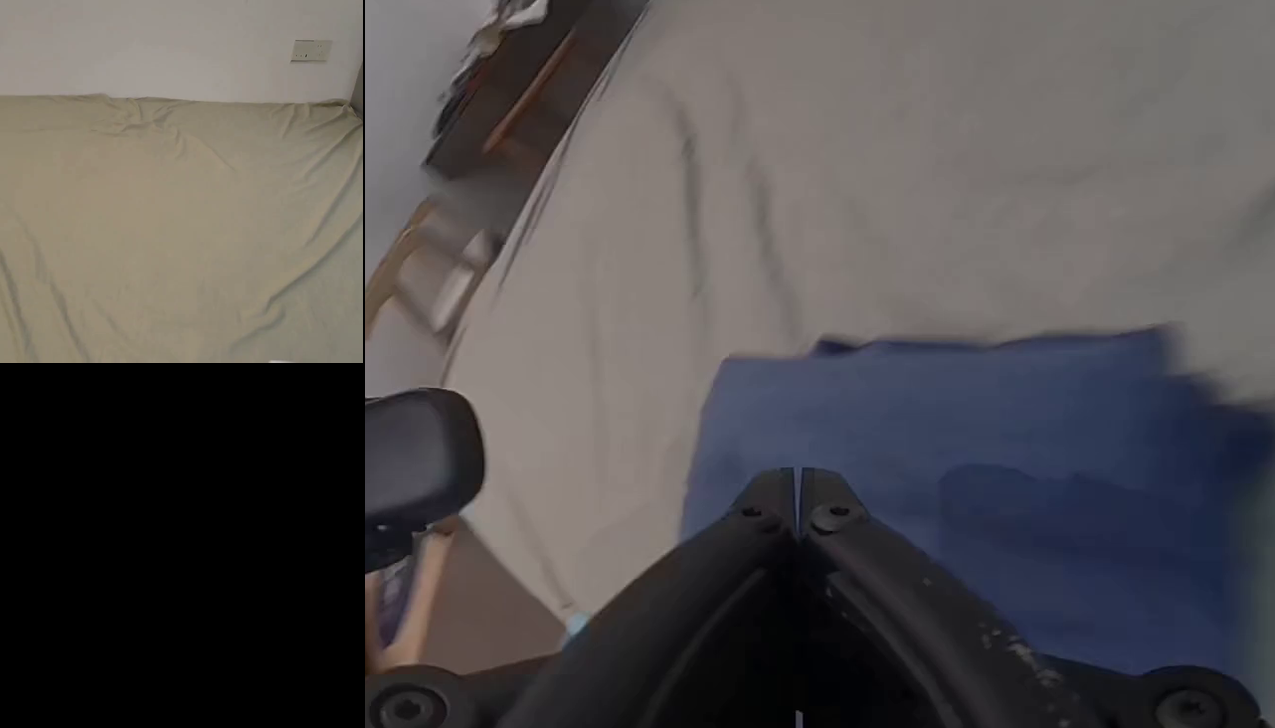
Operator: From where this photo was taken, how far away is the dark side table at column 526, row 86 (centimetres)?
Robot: 128.3 cm
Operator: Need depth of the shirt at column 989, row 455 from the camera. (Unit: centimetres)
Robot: 20.6 cm
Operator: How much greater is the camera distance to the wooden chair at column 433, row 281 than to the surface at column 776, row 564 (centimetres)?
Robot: 160.3 cm
